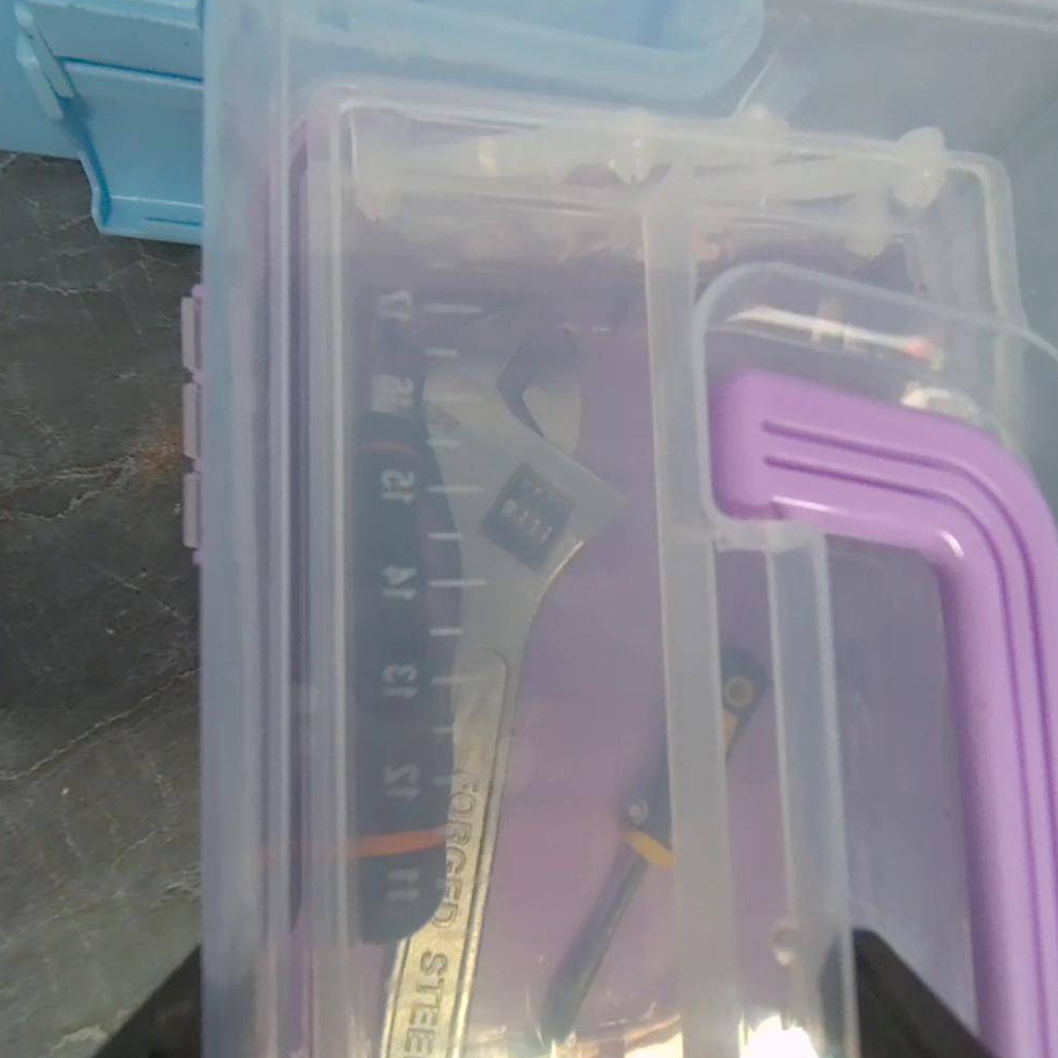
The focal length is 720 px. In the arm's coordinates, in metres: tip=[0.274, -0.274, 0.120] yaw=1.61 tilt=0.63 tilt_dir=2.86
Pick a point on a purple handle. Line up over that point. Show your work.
Purple handle: at (870, 470)
Where the gripper would land: (429, 818)
Gap right in the picture ≈ 0.039 m
Gap up in the picture ≈ 0.062 m
Picture right, in the arm's axes = (cos(yaw), sin(yaw)) = (cos(1.61), sin(1.61)) = (-0.039, 0.999)
Picture up, in the arm's axes = (-sin(yaw), cos(yaw)) = (-0.999, -0.039)
Move = gap right · picture right + gap up · picture up = 0.039 · (-0.039, 0.999) + 0.062 · (-0.999, -0.039) = (-0.063, 0.037) m
Goal = tip + move = (0.274, -0.274) + (-0.063, 0.037) = (0.211, -0.237) m
Length of the move = √((-0.063)² + 0.037²) = 0.073 m
Lined up to begin with (within 0.02 m)? 0.073 ≥ 0.02, so no
